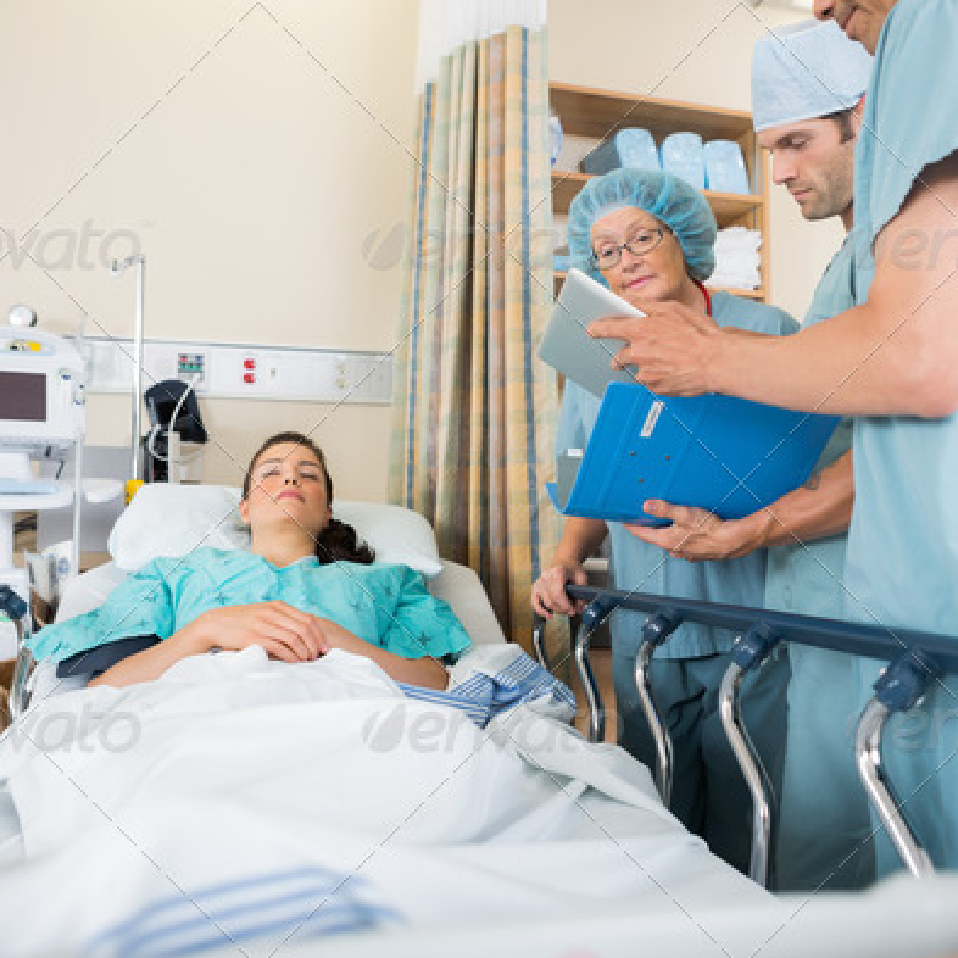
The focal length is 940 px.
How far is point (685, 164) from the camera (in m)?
2.979
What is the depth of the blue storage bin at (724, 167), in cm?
303.9
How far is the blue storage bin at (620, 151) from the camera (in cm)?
289.2
